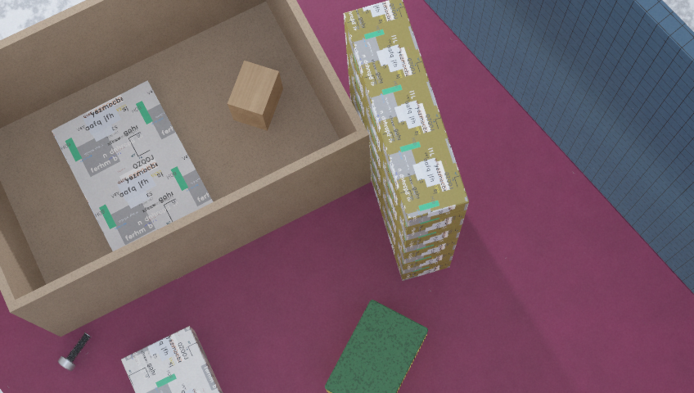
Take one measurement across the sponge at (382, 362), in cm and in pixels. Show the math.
Physical size ≈ 6.8 cm
Endpoints: (347, 344), (405, 374)
Apparent size = sqrt((405 - 347)^2 + (374 - 344)^2) = 65 px
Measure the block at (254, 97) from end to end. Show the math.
Physical size ≈ 6.9 cm
Endpoints: (245, 123), (266, 67)
Apparent size = sqrt((266 - 245)^2 + (123 - 67)^2) = 60 px
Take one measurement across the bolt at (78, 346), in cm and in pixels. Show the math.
Physical size ≈ 4.2 cm
Endpoints: (63, 367), (87, 335)
Apparent size = sqrt((87 - 63)^2 + (367 - 335)^2) = 40 px
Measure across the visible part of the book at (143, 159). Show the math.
Physical size ≈ 12.2 cm
Endpoints: (82, 191), (180, 141)
Apparent size = sqrt((180 - 82)^2 + (191 - 141)^2) = 110 px
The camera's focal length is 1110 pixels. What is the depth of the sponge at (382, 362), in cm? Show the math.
Depth = focal length * physical size / apparent size = 1110 * 6.8 / 65 = 116.1 cm
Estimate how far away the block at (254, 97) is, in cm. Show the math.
Depth = focal length * physical size / apparent size = 1110 * 6.9 / 60 = 127.7 cm
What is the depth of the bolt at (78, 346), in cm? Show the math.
Depth = focal length * physical size / apparent size = 1110 * 4.2 / 40 = 116.5 cm
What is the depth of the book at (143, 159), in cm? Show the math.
Depth = focal length * physical size / apparent size = 1110 * 12.2 / 110 = 123.1 cm
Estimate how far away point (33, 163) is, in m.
1.255
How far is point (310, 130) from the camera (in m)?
1.254
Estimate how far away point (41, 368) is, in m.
1.198
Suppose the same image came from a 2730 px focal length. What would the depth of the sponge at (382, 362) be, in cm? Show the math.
Depth = focal length * physical size / apparent size = 2730 * 6.8 / 65 = 285.6 cm
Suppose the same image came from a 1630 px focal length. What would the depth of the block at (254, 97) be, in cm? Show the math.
Depth = focal length * physical size / apparent size = 1630 * 6.9 / 60 = 187.4 cm
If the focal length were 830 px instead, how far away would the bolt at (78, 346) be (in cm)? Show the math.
Depth = focal length * physical size / apparent size = 830 * 4.2 / 40 = 87.2 cm
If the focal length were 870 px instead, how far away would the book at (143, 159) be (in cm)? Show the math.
Depth = focal length * physical size / apparent size = 870 * 12.2 / 110 = 96.5 cm
